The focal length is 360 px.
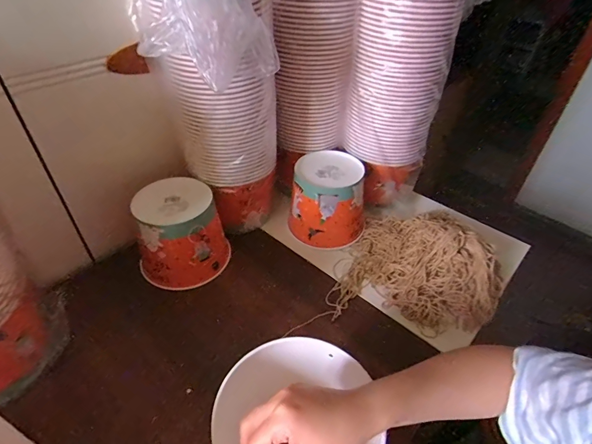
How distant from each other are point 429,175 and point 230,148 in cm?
54.0

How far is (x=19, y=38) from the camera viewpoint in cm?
69.9

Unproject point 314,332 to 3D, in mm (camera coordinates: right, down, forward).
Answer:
(29, 180, 586)

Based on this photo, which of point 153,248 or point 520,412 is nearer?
point 520,412

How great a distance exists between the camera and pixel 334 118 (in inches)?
27.37

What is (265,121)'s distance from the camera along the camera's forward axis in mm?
584

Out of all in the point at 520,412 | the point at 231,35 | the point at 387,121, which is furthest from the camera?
the point at 387,121

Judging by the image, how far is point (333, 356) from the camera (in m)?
0.411

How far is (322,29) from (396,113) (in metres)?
0.194

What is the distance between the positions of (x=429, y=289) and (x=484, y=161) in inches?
13.45

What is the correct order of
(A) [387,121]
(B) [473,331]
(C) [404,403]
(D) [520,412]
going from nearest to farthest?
(C) [404,403]
(D) [520,412]
(B) [473,331]
(A) [387,121]

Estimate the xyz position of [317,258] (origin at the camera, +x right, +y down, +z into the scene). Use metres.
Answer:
(0.042, 0.070, 0.695)

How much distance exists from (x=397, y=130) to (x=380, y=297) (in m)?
0.313

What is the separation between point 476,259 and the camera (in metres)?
0.620

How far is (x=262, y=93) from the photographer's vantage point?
54.3 centimetres

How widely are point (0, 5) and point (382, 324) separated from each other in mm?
893

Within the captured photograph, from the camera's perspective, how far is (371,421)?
0.292 metres

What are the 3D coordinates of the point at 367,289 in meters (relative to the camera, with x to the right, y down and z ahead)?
(0.127, 0.120, 0.639)

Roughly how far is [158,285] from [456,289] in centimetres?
50.7

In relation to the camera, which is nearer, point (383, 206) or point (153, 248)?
point (153, 248)

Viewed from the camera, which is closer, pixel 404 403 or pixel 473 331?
pixel 404 403

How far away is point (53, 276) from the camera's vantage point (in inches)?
25.62

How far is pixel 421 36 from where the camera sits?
58.0cm
